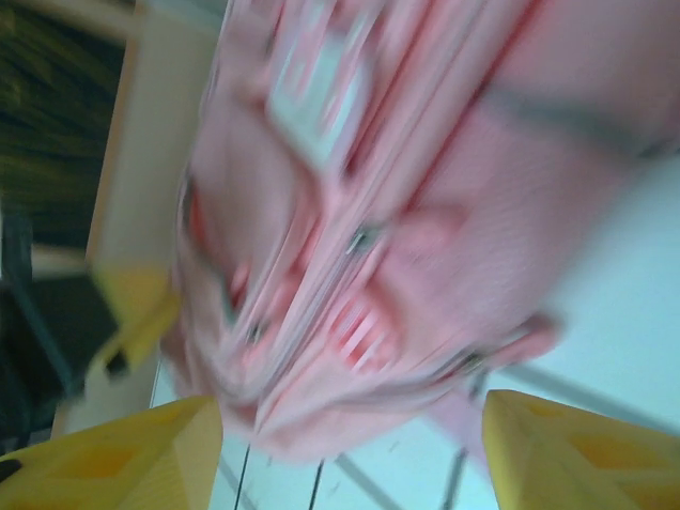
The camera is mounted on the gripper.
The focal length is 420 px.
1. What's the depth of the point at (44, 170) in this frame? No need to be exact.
About 56 cm
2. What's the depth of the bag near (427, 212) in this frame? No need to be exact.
About 16 cm
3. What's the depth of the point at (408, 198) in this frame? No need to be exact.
About 17 cm
